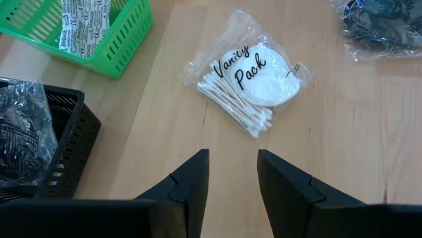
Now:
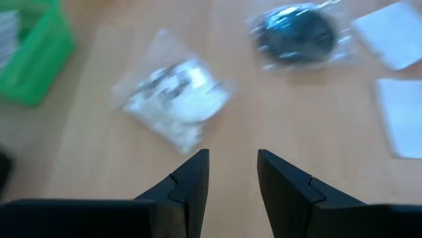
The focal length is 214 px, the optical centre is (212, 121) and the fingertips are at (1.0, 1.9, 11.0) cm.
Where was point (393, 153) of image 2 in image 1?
out of view
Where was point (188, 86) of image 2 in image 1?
[262, 68]
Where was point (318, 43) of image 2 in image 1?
[417, 27]
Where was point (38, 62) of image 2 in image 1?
[123, 39]
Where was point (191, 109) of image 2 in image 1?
[264, 93]
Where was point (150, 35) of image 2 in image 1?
[224, 15]
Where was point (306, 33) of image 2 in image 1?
[403, 13]
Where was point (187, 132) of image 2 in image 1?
[258, 116]
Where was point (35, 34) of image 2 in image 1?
[123, 13]
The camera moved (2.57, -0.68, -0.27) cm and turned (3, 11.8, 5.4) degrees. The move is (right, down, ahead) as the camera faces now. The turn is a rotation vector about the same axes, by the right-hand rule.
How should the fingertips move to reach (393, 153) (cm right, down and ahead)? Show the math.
Same point in image 1: out of view, so can't triangulate
Depth ≈ 21.3 cm
Right of the camera ≈ 18.3 cm
Down from the camera ≈ 3.3 cm
Offset = (right, down, depth) − fingertips = (18.3, 3.3, 21.3) − (1.0, 1.9, 11.0) = (17.3, 1.4, 10.3) cm
Is that point where the fingertips would close? no
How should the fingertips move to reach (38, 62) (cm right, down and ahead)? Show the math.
Same point in image 1: (123, 39)
Lens distortion: small, but the point shifts too little to triangulate reliably
Depth ≈ 20.4 cm
Right of the camera ≈ -16.9 cm
Down from the camera ≈ -5.7 cm
Offset = (right, down, depth) − fingertips = (-16.9, -5.7, 20.4) − (1.0, 1.9, 11.0) = (-17.9, -7.6, 9.4) cm
Is that point where the fingertips would close? no
